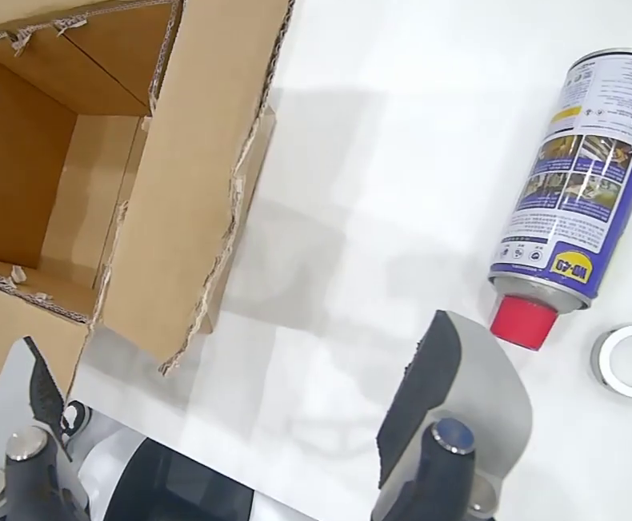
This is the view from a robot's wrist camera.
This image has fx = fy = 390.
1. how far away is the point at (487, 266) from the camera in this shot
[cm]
The point at (487, 266) is at a depth of 33.7 cm.
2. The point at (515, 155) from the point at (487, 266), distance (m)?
The straight-line distance between the point at (515, 155) and the point at (487, 266) is 0.095 m.
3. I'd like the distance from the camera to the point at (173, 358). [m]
The point at (173, 358) sits 0.171 m from the camera.
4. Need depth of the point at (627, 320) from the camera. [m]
The point at (627, 320) has a depth from the camera of 0.303 m.
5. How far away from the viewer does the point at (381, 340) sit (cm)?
Seen from the camera, the point at (381, 340) lies at a depth of 34.7 cm.
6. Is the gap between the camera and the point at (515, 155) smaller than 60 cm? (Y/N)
Y
